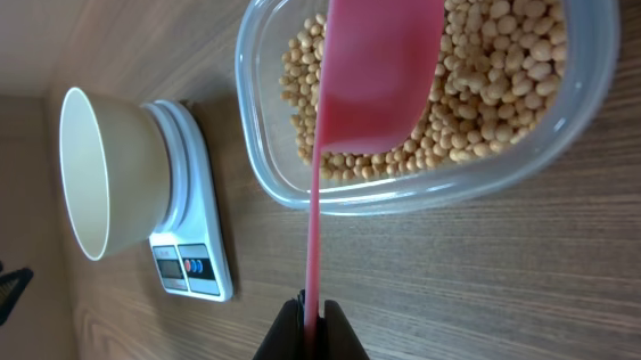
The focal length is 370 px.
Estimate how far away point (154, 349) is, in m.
0.554
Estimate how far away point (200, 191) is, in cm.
35.9
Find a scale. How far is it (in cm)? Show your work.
Position in the image: (186, 240)
Opposite edges: (160, 100), (197, 297)
Size in the image = √((197 − 160)² + (297 − 100)²) = 200 px
Actual size ≈ 21.5 cm
Distance = focal length × actual size ÷ size in the image = 370 × 21.5 ÷ 200 = 39.8 cm
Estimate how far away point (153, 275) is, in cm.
52.7
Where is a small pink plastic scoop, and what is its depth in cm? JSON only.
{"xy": [386, 10], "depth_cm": 10.7}
